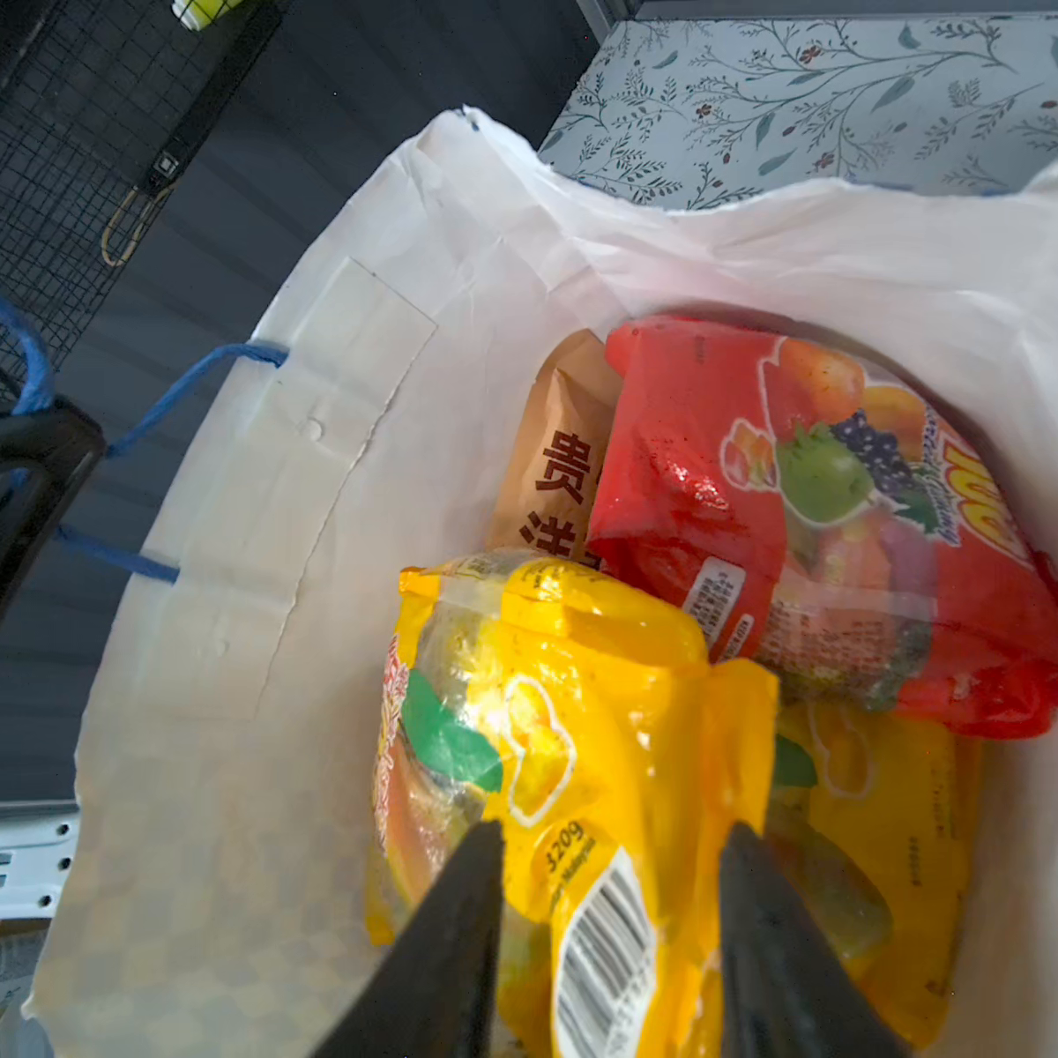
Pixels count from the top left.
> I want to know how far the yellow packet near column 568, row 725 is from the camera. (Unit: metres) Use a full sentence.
The yellow packet near column 568, row 725 sits 0.132 metres from the camera.
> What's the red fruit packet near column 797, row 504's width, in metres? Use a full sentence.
For the red fruit packet near column 797, row 504, the width is 0.149 metres.
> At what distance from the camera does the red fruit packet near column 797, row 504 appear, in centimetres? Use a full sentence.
The estimated depth of the red fruit packet near column 797, row 504 from the camera is 18.6 centimetres.
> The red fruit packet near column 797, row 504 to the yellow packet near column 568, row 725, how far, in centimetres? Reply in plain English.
Straight-line distance, the red fruit packet near column 797, row 504 to the yellow packet near column 568, row 725: 9.9 centimetres.
